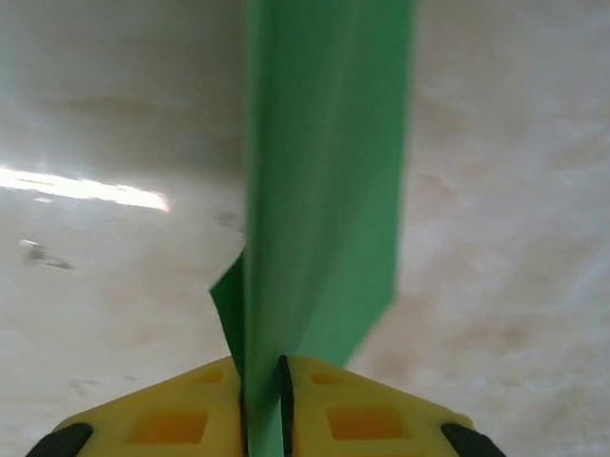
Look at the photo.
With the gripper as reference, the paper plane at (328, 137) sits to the right.
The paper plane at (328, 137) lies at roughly 13 cm from the camera.
